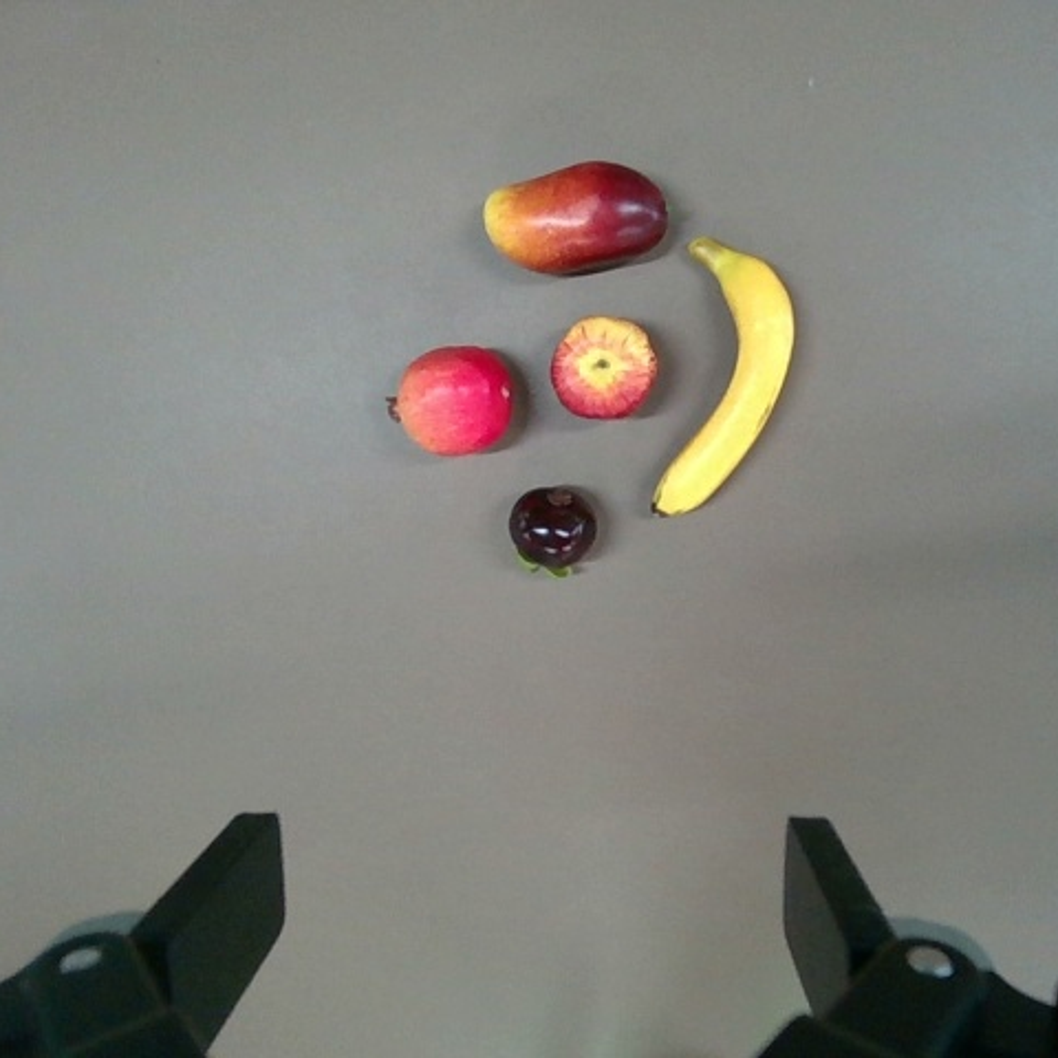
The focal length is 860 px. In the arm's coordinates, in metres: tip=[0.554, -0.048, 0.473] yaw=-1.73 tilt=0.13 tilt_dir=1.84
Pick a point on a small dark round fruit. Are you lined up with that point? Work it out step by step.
Small dark round fruit: pixel (552, 519)
Where the gripper would land: (651, 530)
Gap right in the image ~ -0.065 m
Gap up in the image ~ 0.015 m
Image right, in the arm's axes = (cos(yaw), sin(yaw)) = (cos(-1.73), sin(-1.73)) = (-0.159, -0.987)
Image up, in the arm's axes = (-sin(yaw), cos(yaw)) = (0.987, -0.159)
Move = gap right * image right + gap up * image up = -0.065 * (-0.159, -0.987) + 0.015 * (0.987, -0.159) = (0.025, 0.062) m
Goal = tip + move = (0.554, -0.048) + (0.025, 0.062) = (0.579, 0.014) m
Length of the move = sqrt(0.025**2 + 0.062**2) = 0.067 m
Lined up (within 0.02 m)? 0.067 >= 0.02, so no
